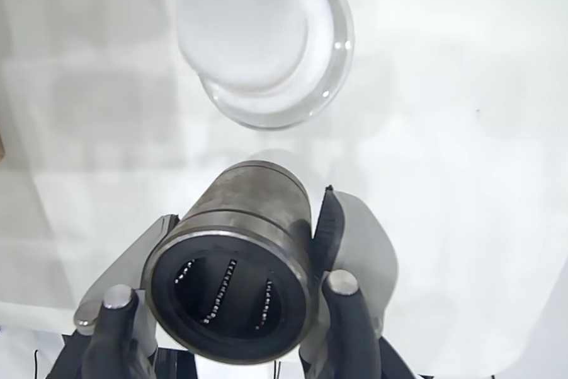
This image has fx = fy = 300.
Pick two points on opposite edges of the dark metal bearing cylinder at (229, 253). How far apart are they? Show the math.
Actual span ≈ 5.0 cm
Edges: (186, 215), (310, 323)
Apparent span = √((310 − 186)² + (323 − 215)²) = 164 px
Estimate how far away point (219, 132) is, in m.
0.177
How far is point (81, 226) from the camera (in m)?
0.226
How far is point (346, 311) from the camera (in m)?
0.080
